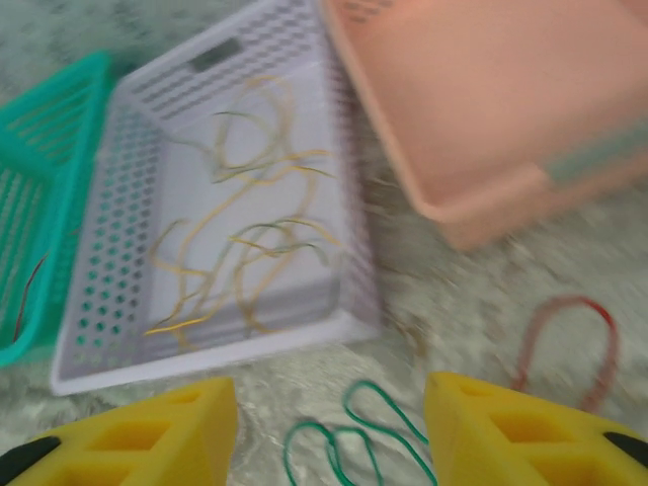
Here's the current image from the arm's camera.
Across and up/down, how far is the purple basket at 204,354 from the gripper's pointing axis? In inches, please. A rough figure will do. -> 3 inches left and 4 inches down
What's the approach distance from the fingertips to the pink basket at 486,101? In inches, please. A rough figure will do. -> around 11 inches
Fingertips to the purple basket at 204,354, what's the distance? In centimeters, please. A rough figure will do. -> around 17 centimeters
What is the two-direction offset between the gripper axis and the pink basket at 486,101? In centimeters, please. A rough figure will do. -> 13 centimeters right and 4 centimeters up
